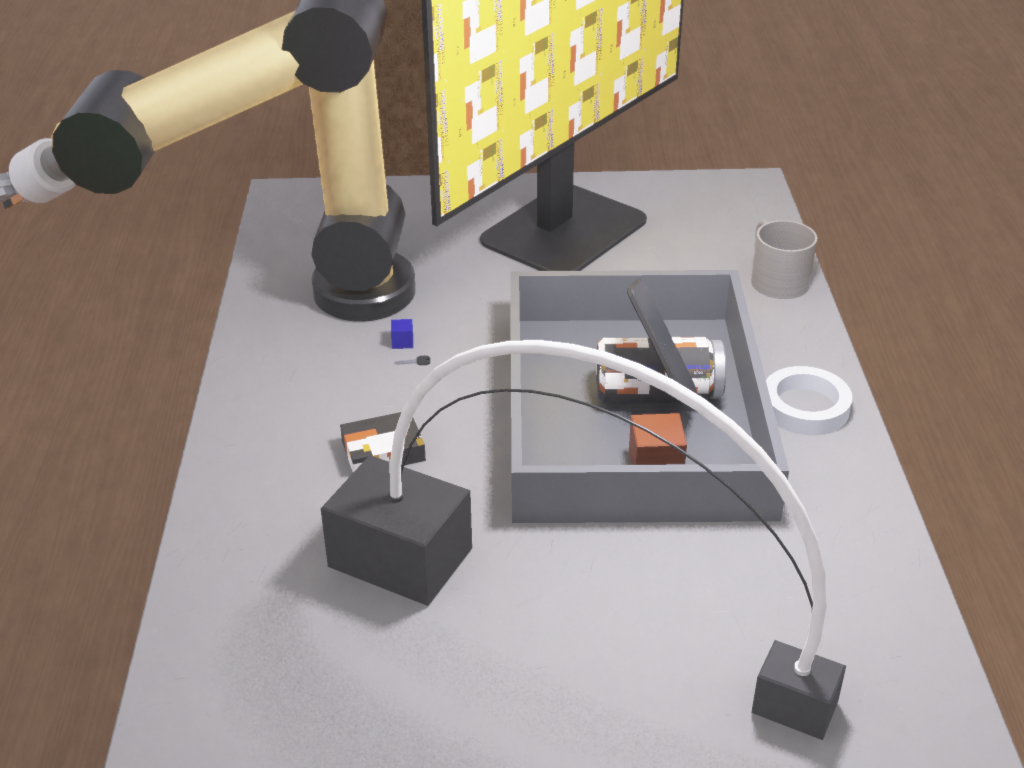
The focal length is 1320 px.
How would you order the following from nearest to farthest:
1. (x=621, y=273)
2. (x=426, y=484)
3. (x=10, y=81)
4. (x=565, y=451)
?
(x=426, y=484)
(x=565, y=451)
(x=621, y=273)
(x=10, y=81)

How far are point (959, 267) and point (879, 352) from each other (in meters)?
0.42

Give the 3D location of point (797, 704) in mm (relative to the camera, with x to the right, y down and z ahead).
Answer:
(265, 297, 1226)

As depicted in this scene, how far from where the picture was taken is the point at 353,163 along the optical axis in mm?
1670

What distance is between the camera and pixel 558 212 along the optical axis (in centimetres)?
194.5

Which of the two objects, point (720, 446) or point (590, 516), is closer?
point (590, 516)

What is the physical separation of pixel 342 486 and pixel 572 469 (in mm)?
248

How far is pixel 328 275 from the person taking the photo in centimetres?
175.4

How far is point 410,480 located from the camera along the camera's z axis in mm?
1397

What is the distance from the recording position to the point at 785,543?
4.744 feet

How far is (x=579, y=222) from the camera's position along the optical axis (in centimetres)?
196.9

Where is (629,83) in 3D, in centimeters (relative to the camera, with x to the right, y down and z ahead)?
(17.3, -44.2, 194.4)

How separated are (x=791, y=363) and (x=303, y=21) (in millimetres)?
741

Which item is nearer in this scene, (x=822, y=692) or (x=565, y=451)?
(x=822, y=692)

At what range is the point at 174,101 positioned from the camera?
1560 mm

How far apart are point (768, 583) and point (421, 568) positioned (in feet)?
1.21

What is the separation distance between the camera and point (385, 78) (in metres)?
2.92
